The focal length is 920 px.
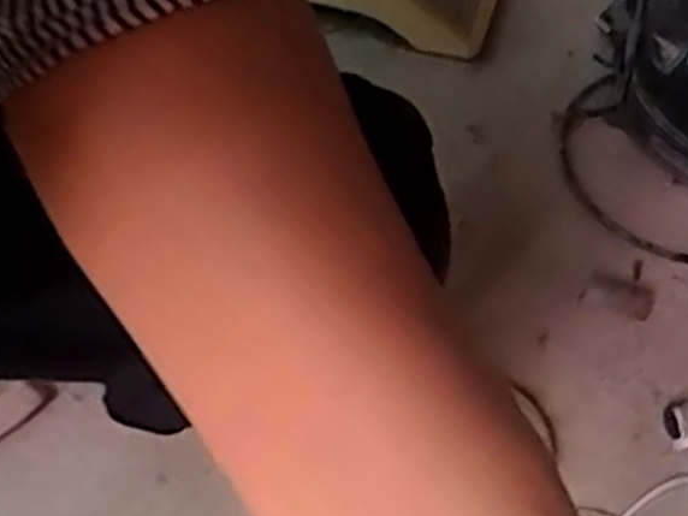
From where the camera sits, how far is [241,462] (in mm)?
215

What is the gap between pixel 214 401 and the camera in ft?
0.722

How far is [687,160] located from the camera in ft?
2.204

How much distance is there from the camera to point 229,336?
0.701 ft

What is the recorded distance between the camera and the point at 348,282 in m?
0.205

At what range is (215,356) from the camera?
0.219 m

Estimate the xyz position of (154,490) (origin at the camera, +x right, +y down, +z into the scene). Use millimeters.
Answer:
(-130, 167, 723)

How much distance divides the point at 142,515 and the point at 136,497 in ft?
0.045

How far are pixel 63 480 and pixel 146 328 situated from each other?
1.755 feet

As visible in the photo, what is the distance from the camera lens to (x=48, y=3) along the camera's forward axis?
0.244m

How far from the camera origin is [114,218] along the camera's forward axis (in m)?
0.238

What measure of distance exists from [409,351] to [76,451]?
59.9 centimetres

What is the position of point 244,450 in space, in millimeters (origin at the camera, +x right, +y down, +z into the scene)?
(-20, 42, 212)

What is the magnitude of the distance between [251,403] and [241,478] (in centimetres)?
2.0

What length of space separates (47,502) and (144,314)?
53.8 centimetres

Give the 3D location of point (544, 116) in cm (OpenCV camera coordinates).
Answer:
(17.0, -12.1, 76.6)

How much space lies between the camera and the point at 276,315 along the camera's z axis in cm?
20.7
